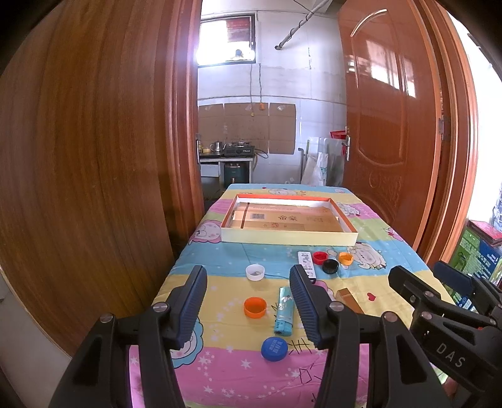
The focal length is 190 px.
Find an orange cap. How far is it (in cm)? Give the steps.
Pixel: (255, 306)
Opposite edges: (243, 307), (266, 307)
Apparent size = 266 - 243 = 23 px
True size ≈ 3.0 cm
Depth = focal length · true size / apparent size = 190 · 3.0 / 23 = 24.8 cm
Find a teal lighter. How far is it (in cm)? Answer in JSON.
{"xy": [283, 327], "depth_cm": 20.3}
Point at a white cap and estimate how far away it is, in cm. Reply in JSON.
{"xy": [255, 272], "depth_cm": 30.4}
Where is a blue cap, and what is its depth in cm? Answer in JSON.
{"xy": [274, 347], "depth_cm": 17.5}
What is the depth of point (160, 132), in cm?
33.7
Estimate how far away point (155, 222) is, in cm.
30.9
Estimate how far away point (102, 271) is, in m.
0.174
